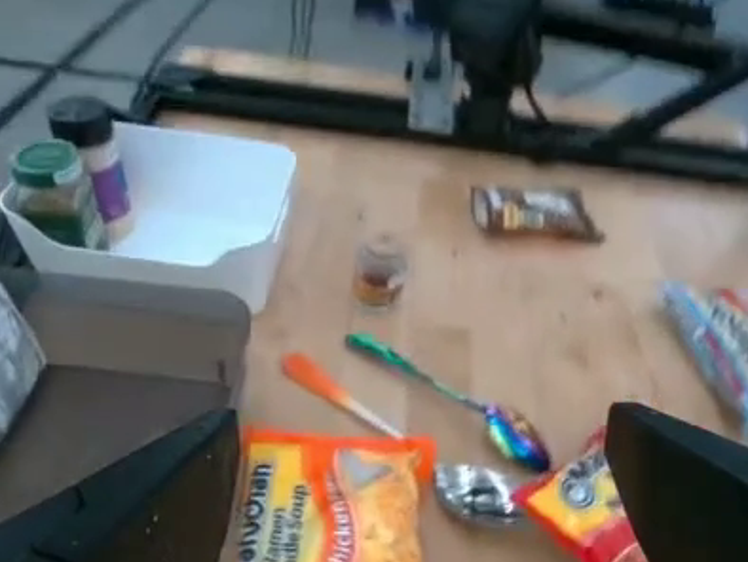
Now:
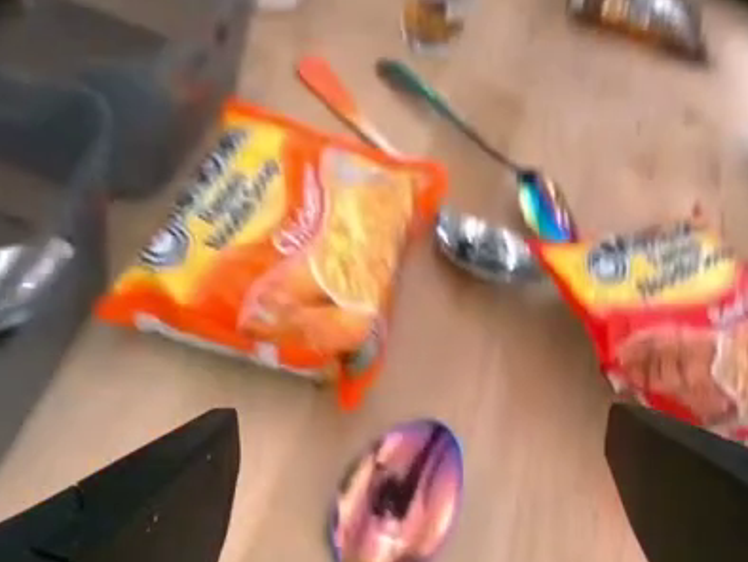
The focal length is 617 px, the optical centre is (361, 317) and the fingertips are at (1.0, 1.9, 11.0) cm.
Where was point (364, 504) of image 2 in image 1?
out of view
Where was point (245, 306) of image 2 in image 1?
out of view
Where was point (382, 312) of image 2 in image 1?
out of view
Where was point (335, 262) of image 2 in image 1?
out of view
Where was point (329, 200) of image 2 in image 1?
[354, 508]
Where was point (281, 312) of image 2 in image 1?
out of view
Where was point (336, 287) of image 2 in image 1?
out of view
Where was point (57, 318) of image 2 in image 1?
out of view
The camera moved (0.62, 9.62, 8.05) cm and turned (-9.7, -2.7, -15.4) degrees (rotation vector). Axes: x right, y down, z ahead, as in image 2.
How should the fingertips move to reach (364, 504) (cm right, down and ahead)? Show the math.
Same point in image 1: out of view, so can't triangulate
Depth ≈ 22.7 cm
Right of the camera = (x − centre x) × depth / focal length = (364 − 361) × 22.7 / 617 = 0.1 cm
Down from the camera = (y − centre y) × depth / focal length = (504 − 317) × 22.7 / 617 = 6.9 cm
From the fingertips = (right, down, depth) − fingertips = (0.1, 6.9, 22.7) − (1.0, 1.9, 11.0) = (-0.9, 5.0, 11.7) cm
If I closed now, would that point be between the fingertips? no
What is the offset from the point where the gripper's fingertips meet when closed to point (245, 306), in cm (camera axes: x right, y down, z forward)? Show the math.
Same point in image 1: out of view, so can't triangulate
Depth ≈ 22.6 cm
Right of the camera = (x − centre x) × depth / focal length = (245 − 361) × 22.6 / 617 = -4.2 cm
Down from the camera = (y − centre y) × depth / focal length = (306 − 317) × 22.6 / 617 = -0.4 cm
From the fingertips = (right, down, depth) − fingertips = (-4.2, -0.4, 22.6) − (1.0, 1.9, 11.0) = (-5.2, -2.3, 11.6) cm
If I closed now, would that point be between the fingertips? no
